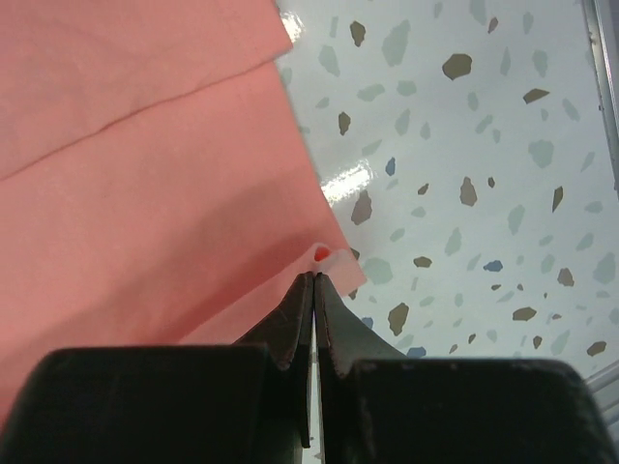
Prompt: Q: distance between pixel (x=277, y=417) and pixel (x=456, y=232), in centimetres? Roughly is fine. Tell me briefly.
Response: Roughly 24 centimeters in a straight line.

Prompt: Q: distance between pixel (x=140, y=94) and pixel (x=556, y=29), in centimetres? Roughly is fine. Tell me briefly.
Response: Roughly 25 centimeters in a straight line.

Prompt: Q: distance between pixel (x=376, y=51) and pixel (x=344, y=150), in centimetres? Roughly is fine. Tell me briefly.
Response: Roughly 6 centimeters in a straight line.

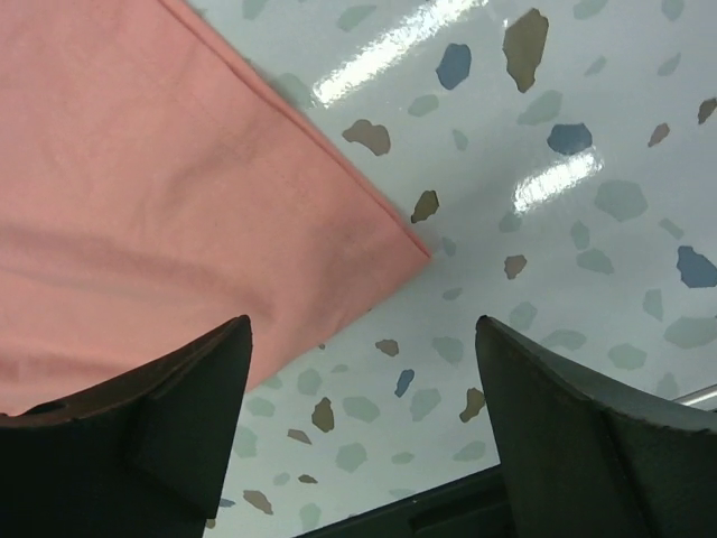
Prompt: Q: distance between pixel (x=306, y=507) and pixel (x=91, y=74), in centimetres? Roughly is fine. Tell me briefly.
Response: Roughly 24 centimeters in a straight line.

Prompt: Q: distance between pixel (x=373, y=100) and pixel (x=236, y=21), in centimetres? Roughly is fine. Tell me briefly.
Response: Roughly 6 centimeters in a straight line.

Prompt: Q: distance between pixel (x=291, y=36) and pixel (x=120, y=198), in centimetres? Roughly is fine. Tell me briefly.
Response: Roughly 11 centimeters in a straight line.

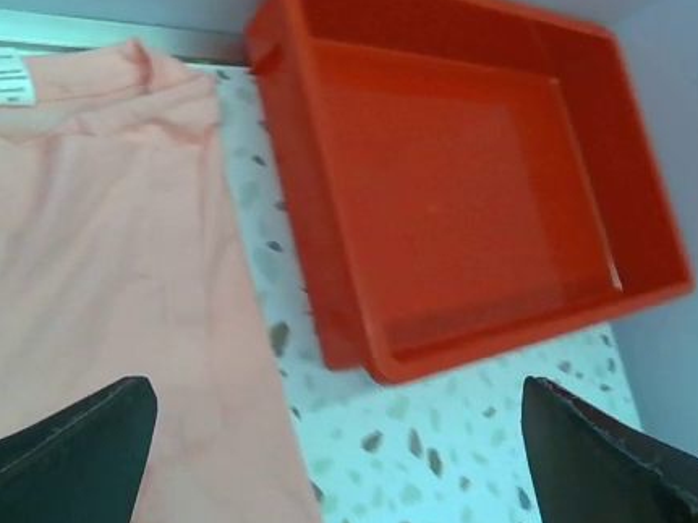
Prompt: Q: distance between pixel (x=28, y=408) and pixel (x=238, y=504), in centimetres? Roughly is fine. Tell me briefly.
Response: Roughly 13 centimeters in a straight line.

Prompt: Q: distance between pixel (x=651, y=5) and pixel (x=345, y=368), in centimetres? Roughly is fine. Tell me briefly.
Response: Roughly 51 centimeters in a straight line.

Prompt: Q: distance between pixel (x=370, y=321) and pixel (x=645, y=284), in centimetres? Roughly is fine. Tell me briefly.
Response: Roughly 42 centimeters in a straight line.

